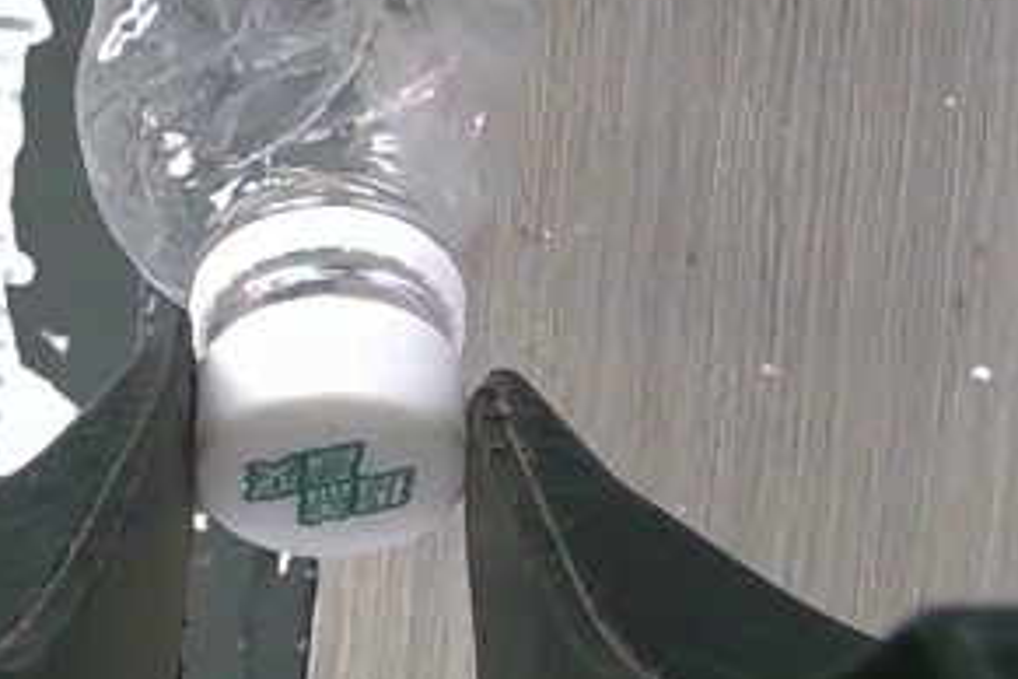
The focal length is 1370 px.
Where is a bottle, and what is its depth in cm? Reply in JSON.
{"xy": [316, 5], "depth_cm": 18.3}
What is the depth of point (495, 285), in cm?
41.2
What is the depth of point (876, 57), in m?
0.401
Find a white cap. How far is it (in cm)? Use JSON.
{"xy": [330, 397], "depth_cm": 13.8}
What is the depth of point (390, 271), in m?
0.153
